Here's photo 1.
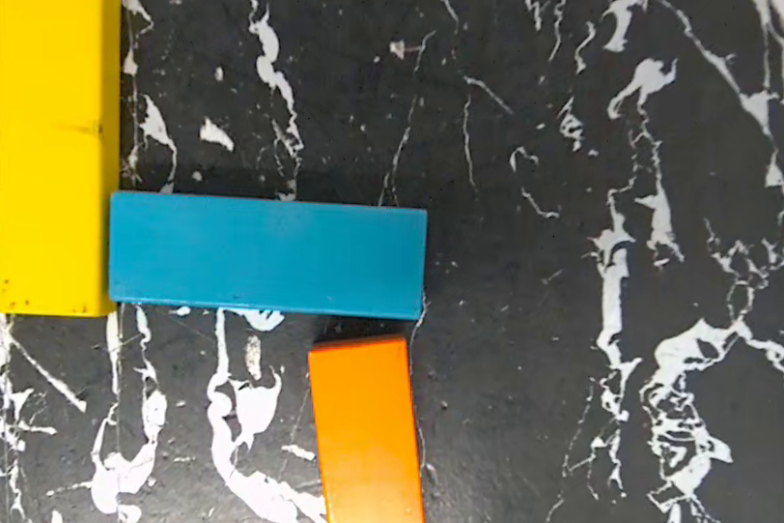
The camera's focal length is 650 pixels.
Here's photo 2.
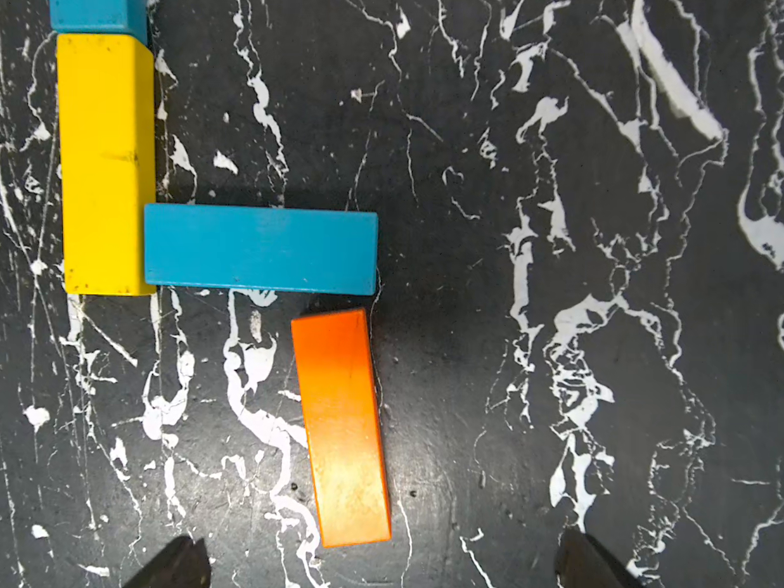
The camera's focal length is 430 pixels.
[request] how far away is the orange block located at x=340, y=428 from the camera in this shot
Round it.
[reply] 7 inches
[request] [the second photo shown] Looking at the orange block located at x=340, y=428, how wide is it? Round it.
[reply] 1 inch
